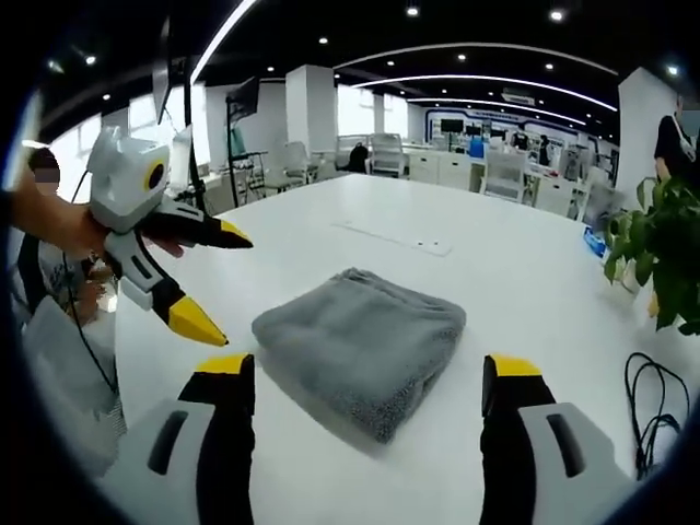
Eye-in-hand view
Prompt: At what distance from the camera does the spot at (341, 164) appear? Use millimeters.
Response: 2944 millimeters

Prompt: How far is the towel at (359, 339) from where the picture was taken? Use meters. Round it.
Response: 0.22 meters

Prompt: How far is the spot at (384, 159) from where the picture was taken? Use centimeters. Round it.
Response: 280 centimeters

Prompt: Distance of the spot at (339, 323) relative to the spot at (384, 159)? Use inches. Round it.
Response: 114 inches

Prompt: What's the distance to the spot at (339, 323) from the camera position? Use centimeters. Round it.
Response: 24 centimeters

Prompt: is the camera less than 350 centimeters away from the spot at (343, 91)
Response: nope

